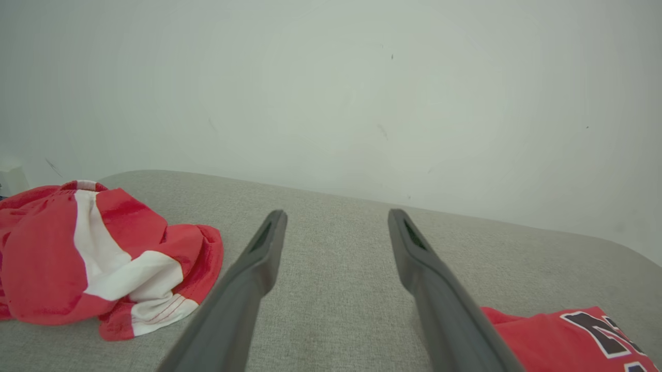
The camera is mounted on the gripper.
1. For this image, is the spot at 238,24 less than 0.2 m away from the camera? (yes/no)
no
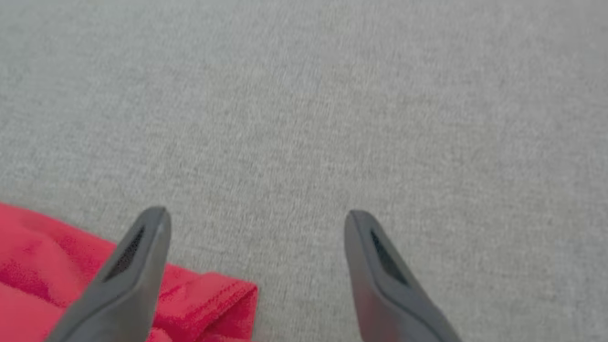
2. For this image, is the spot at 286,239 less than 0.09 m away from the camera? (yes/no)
no
